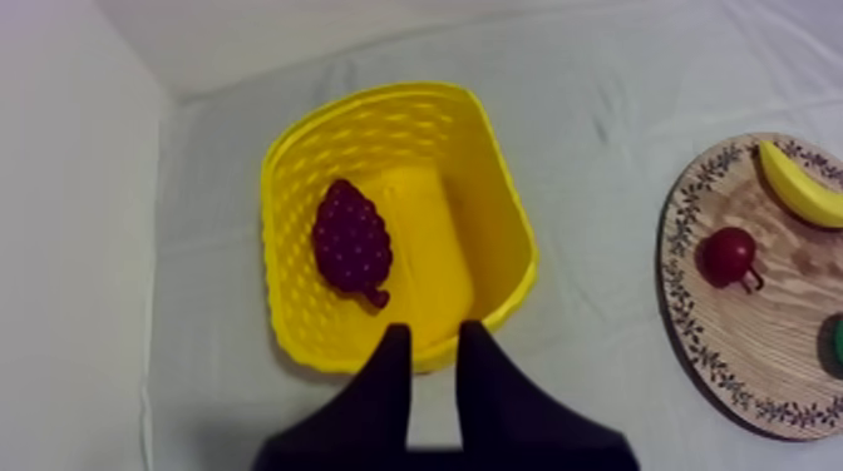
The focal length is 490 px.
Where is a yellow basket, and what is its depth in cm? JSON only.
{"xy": [402, 139], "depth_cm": 46.2}
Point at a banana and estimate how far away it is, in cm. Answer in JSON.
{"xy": [809, 198], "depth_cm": 37.0}
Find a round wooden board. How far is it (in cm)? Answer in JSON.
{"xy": [753, 342], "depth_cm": 36.4}
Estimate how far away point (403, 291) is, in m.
0.443
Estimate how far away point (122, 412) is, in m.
0.411
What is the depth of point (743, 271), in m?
0.360
